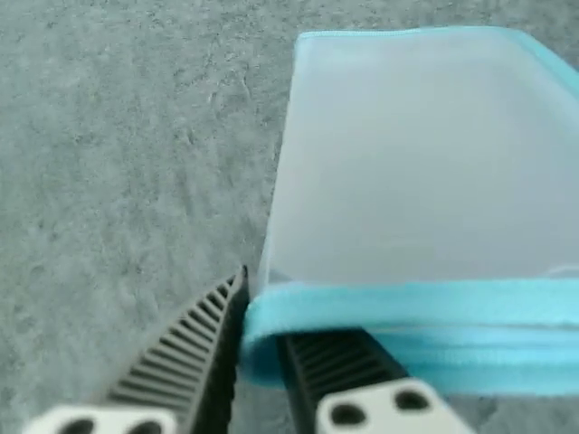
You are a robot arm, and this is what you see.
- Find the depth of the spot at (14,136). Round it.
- 23 centimetres.
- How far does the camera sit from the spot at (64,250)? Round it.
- I'd estimate 20 centimetres.
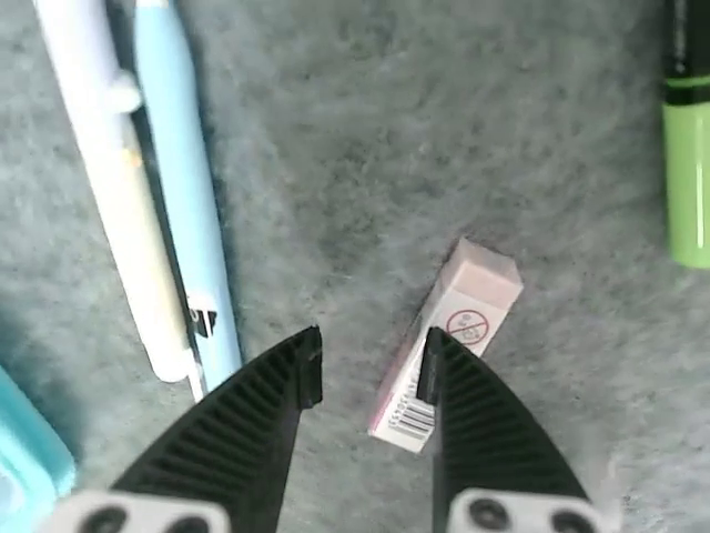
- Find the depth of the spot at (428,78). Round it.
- 11 centimetres.
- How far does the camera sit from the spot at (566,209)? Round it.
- I'd estimate 12 centimetres.
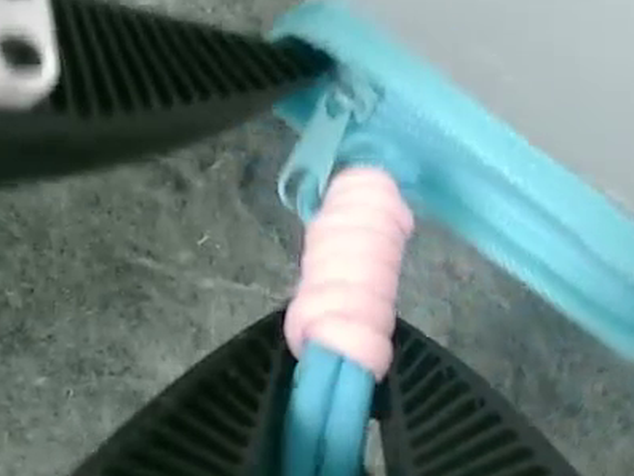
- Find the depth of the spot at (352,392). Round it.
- 11 centimetres.
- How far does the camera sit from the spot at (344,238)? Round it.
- I'd estimate 12 centimetres.
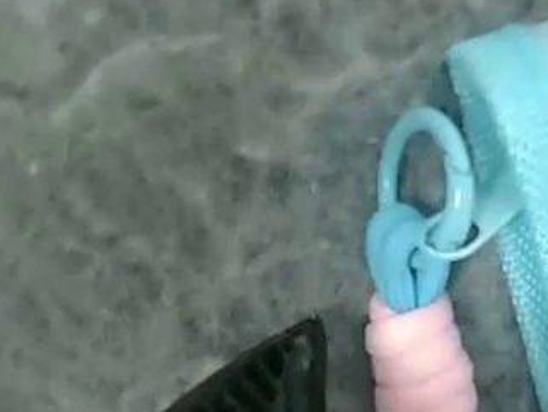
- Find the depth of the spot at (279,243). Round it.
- 13 centimetres.
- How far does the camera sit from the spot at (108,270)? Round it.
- I'd estimate 13 centimetres.
